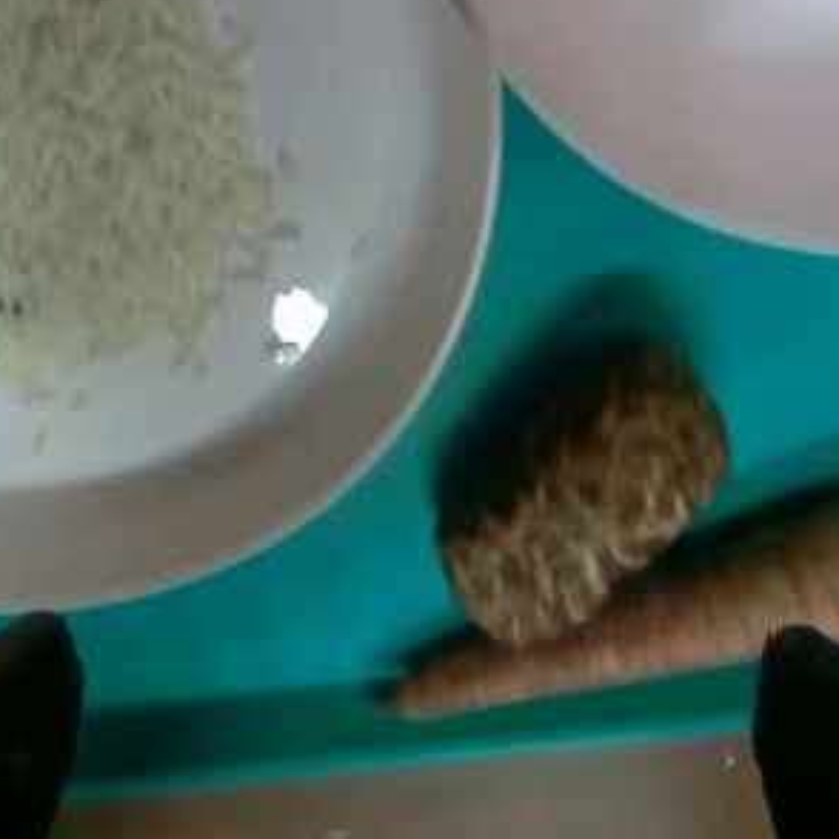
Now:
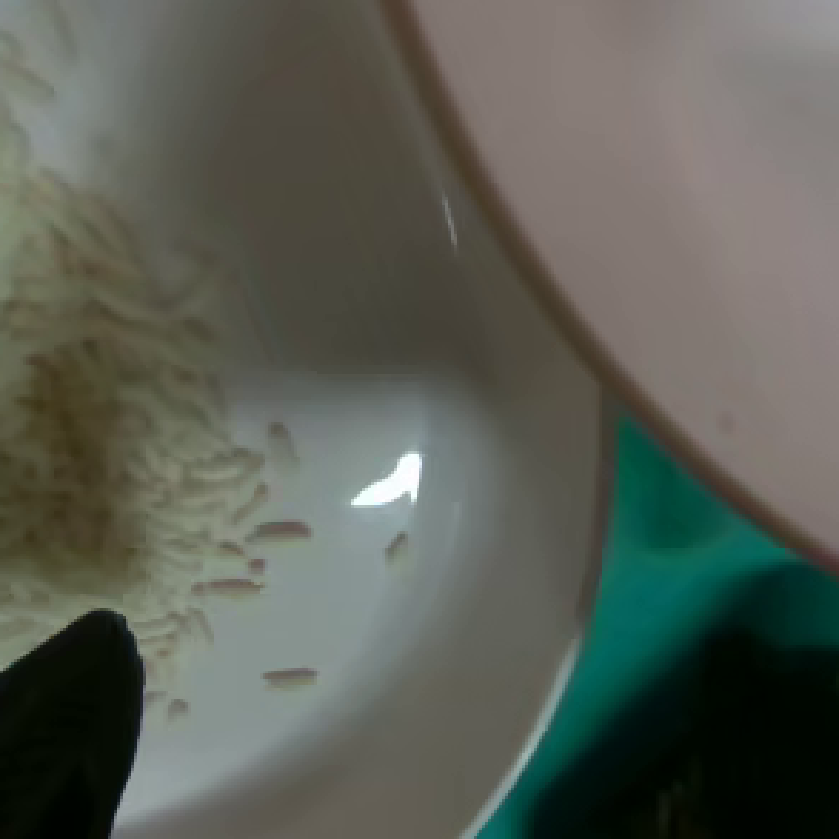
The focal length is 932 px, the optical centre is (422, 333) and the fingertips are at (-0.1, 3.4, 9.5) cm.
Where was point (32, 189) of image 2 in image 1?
out of view
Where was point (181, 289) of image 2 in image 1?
[228, 56]
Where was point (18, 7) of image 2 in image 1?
out of view
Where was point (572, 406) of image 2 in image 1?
[474, 104]
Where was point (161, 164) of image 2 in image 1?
out of view
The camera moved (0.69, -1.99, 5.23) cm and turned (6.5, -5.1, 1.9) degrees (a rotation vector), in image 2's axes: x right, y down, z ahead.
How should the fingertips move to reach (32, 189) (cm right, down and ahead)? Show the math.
Match in image 1: out of view, so can't triangulate
Depth by eye: about 8.5 cm
Right of the camera = (x - centre x) * depth / focal length = (32 - 422) * 8.5 / 932 = -3.6 cm
Down from the camera = (y - centre y) * depth / focal length = (189 - 333) * 8.5 / 932 = -1.3 cm
From the fingertips = (right, down, depth) - fingertips = (-3.6, -1.3, 8.5) - (-0.1, 3.4, 9.5) = (-3.5, -4.7, -1.0) cm
Between the fingers? no
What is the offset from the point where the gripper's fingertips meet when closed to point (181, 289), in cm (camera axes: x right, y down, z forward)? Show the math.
Match in image 1: (228, 56)
Lens distortion: small
With the camera's turn undone = (228, 56) rotated by (-6.5, 5.1, -1.9) degrees = (310, 176)
Disparity in x = 310 - 181 = 129 px
Pixels from centre = 310 - 422 = -112 px
Depth = (focal length * move right - pixels from centre * move ahead) / disparity = (932 * 0.69 - (-112) * 5.23) / 129 = (643.08 - (-585.76)) / 129 = 1228.84 / 129 = 9.5 cm
Right of the camera = (x - centre x) * depth / focal length = (181 - 422) * 9.5 / 932 = -2.5 cm
Down from the camera = (y - centre y) * depth / focal length = (289 - 333) * 9.5 / 932 = -0.4 cm
From the fingertips = (right, down, depth) - fingertips = (-2.5, -0.4, 9.5) - (-0.1, 3.4, 9.5) = (-2.4, -3.8, 0.0) cm
Between the fingers? no
